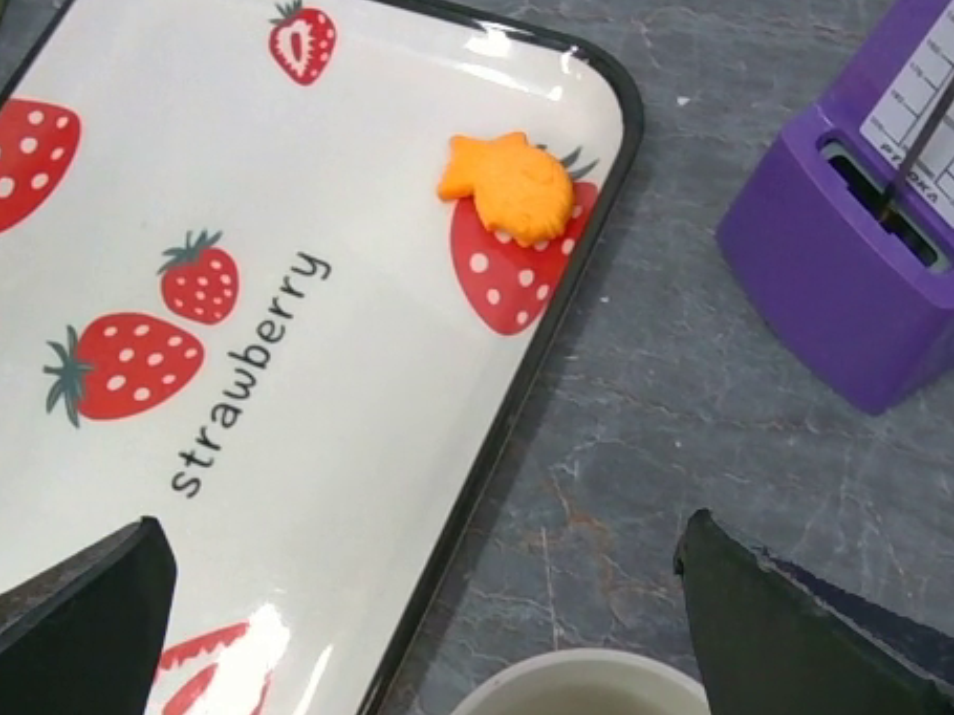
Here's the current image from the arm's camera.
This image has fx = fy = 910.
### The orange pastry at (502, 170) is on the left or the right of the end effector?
Right.

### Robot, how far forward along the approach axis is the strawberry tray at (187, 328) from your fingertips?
17.8 centimetres.

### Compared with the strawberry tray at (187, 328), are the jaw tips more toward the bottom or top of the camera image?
Bottom.

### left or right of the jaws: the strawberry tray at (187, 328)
Left.

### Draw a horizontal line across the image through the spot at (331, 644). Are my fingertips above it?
Yes.

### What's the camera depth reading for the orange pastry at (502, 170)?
34.6 centimetres.

